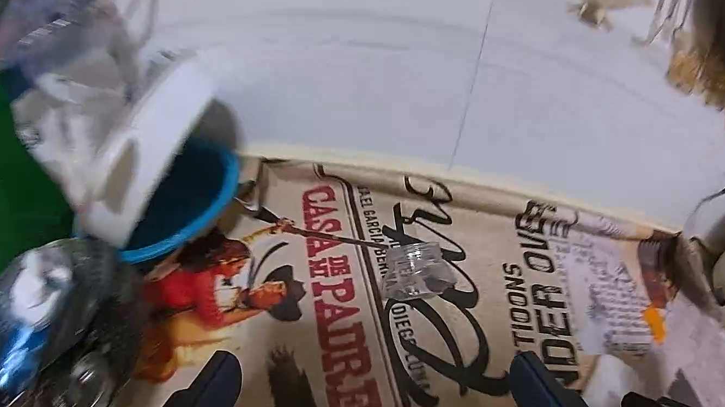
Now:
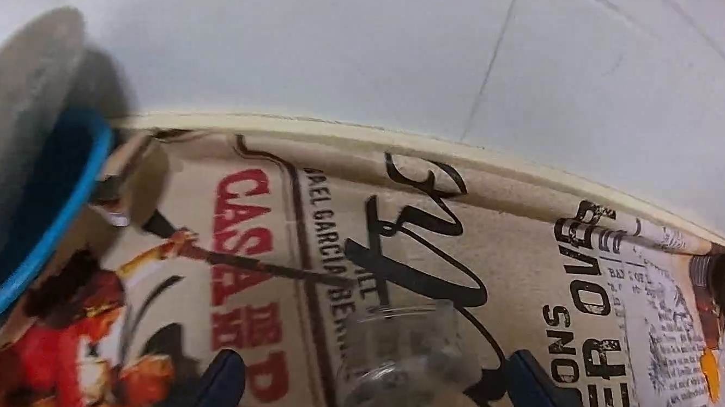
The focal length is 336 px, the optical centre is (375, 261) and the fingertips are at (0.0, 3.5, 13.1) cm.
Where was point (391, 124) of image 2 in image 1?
[407, 160]
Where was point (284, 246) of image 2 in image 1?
[348, 228]
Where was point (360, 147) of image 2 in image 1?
[390, 173]
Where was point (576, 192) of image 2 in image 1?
[525, 196]
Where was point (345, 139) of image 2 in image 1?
[381, 168]
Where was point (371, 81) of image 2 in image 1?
[395, 136]
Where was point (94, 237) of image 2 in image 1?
[223, 222]
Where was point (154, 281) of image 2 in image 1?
[269, 245]
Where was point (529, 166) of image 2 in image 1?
[492, 182]
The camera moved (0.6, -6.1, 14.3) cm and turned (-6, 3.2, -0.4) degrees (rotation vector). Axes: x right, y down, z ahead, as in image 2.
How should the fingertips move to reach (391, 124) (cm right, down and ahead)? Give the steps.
In image 1: (407, 160)
Lens distortion: small
Corrected for the turn = (407, 160) rotated by (6, -3.2, 0.4) degrees = (390, 121)
Disparity in y = 121 - 124 = -3 px, too small to triangulate
Depth by eye ≈ 19.8 cm
Right of the camera ≈ 1.0 cm
Down from the camera ≈ -8.6 cm
Offset = (right, down, depth) - fingertips = (1.0, -8.6, 19.8) - (0.0, 3.5, 13.1) = (1.0, -12.1, 6.7) cm
Between the fingers? no
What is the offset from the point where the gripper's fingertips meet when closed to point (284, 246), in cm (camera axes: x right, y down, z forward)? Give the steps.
In image 1: (348, 228)
Lens distortion: small
Corrected for the turn = (348, 228) rotated by (6, -3.2, 0.4) degrees = (329, 191)
Disparity in y = 191 - 246 = -55 px
Pixels from centre = 191 - 261 = -70 px
Depth = (focal length · move down - pixels from centre · move ahead) / disparity = (336 · (-6.1) - (-70) · 14.3) / (-55) = (-2049.6 - (-1001)) / (-55) = -1048.6 / (-55) = 19.1 cm
Right of the camera = (x - centre x) · depth / focal length = (284 - 375) · 19.1 / 336 = -5.2 cm
Down from the camera = (y - centre y) · depth / focal length = (246 - 261) · 19.1 / 336 = -0.9 cm
Offset = (right, down, depth) - fingertips = (-5.2, -0.9, 19.1) - (0.0, 3.5, 13.1) = (-5.2, -4.4, 6.0) cm
Between the fingers? no
